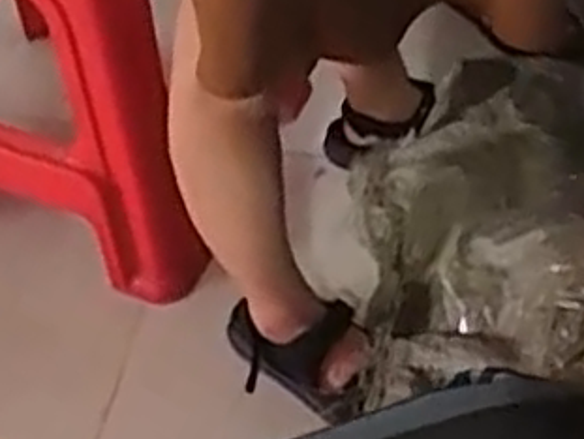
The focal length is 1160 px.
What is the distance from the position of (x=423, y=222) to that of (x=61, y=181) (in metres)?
0.381

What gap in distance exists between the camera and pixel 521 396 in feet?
1.981

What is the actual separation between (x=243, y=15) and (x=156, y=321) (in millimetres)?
608

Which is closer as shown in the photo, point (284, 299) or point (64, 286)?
point (284, 299)

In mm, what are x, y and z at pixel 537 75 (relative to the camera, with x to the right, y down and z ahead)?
(272, -159, 1264)

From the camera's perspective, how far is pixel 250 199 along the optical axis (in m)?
1.065

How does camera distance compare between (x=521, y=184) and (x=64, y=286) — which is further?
(x=64, y=286)

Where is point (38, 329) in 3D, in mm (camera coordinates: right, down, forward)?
(-298, 129, 1407)

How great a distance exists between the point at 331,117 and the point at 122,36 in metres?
0.373

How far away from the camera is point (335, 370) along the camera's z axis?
119.2cm

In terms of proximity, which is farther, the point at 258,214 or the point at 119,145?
the point at 119,145

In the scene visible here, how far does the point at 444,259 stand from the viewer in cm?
118.2

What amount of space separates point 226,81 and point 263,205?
281mm

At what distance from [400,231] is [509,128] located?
0.527 ft

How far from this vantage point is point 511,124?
1232 millimetres

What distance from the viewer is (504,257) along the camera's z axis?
1.146 metres

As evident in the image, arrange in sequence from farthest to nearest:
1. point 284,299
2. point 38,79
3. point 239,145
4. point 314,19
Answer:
point 38,79, point 284,299, point 239,145, point 314,19

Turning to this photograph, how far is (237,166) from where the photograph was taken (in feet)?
3.387

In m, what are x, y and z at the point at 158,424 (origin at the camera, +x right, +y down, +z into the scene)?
(-0.148, 0.229, 1.329)

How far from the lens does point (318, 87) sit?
139.8cm

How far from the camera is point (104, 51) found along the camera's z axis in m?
1.109

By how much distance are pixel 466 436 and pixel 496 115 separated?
0.720 m

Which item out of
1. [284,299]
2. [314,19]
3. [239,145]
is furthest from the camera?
[284,299]
